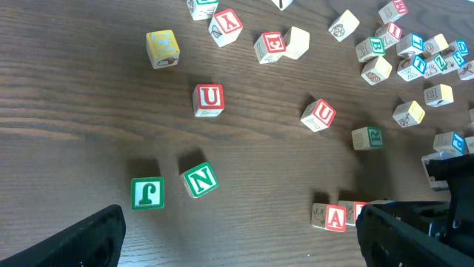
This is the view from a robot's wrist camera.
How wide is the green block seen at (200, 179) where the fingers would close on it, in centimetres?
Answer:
Approx. 3.2 centimetres
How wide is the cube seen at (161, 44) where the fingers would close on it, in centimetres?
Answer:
Approx. 3.4 centimetres
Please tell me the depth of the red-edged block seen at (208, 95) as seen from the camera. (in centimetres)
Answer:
Approx. 27.6 centimetres
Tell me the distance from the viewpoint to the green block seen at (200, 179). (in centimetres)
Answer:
Approx. 25.2 centimetres
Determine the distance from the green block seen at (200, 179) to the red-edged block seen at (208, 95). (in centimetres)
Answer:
Approx. 9.5 centimetres
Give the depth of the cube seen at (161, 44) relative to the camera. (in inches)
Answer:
Approx. 10.6 inches
